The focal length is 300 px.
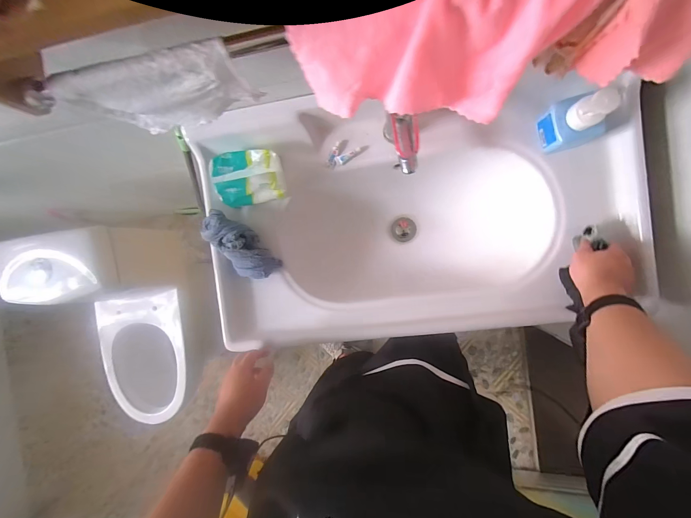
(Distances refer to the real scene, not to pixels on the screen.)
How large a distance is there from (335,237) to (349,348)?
0.723m

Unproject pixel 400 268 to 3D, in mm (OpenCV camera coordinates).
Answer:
(136, 24, 760)

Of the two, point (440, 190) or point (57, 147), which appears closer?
point (440, 190)

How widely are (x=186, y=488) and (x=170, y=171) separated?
132.8cm

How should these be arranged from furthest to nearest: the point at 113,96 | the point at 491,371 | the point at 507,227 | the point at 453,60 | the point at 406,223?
the point at 491,371 > the point at 406,223 > the point at 507,227 > the point at 113,96 > the point at 453,60

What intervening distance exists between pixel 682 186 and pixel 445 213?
0.400 m

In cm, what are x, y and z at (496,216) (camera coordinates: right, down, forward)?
(32.4, -9.0, 65.3)

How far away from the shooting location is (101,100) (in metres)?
0.334

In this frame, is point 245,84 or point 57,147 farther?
point 57,147

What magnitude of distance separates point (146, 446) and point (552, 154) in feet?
6.438

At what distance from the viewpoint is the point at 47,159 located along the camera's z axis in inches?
40.44

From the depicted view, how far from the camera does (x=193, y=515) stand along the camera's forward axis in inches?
14.73

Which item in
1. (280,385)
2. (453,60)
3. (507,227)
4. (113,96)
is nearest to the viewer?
(453,60)

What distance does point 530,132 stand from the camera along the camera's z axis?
1.850ft

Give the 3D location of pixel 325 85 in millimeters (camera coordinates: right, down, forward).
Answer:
(-20, -178, 311)

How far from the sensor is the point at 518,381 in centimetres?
129.1

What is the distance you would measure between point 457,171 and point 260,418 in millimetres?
1337

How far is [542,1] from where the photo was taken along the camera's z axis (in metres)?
0.249

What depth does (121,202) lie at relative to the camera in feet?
4.150

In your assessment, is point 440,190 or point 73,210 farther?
point 73,210

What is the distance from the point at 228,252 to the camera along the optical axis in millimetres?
593

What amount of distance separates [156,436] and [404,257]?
1554 millimetres

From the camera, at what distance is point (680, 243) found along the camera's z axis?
0.558 metres
